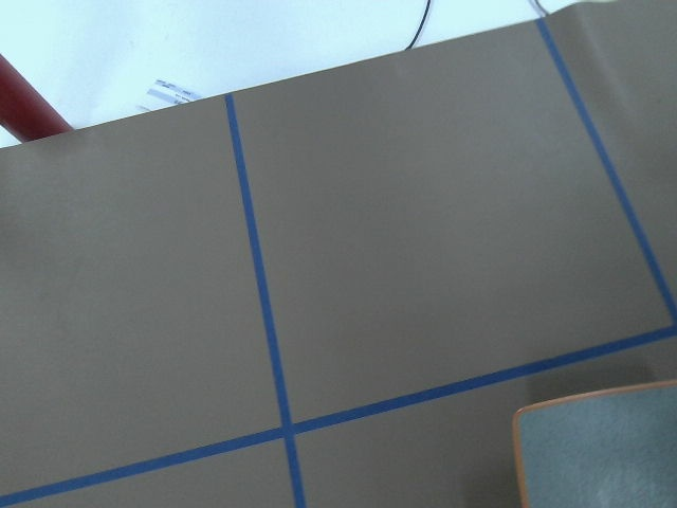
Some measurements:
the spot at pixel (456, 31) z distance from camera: 75.5 centimetres
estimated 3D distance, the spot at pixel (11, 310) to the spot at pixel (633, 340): 65.2 centimetres
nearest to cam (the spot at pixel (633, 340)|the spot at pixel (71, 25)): the spot at pixel (633, 340)
